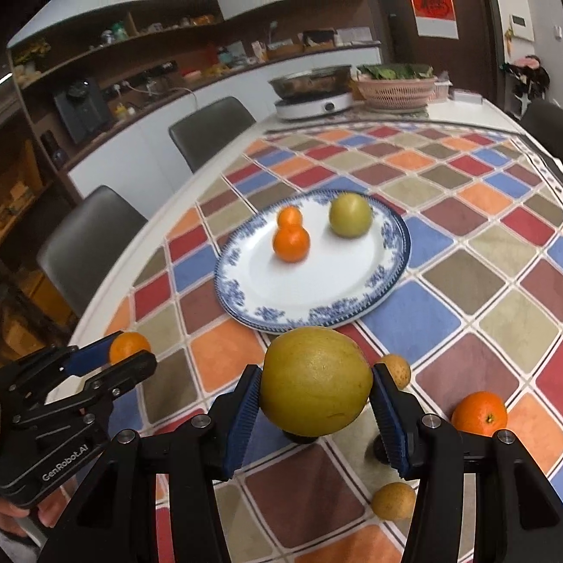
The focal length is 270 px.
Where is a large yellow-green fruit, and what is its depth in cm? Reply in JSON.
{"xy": [317, 376], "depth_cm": 9.9}
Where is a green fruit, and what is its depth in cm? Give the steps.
Pixel: (351, 211)
Edges: (329, 215), (372, 215)
Size in the image = 372 - 329 = 43 px
True size ≈ 4.6 cm
Depth = focal length × true size / size in the image = 270 × 4.6 / 43 = 28.9 cm
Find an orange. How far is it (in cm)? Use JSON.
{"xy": [480, 413], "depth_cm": 13.2}
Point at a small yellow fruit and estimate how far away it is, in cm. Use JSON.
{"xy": [394, 501], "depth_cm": 12.1}
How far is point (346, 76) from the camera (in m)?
0.57
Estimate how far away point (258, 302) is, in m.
0.26
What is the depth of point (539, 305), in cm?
19.2
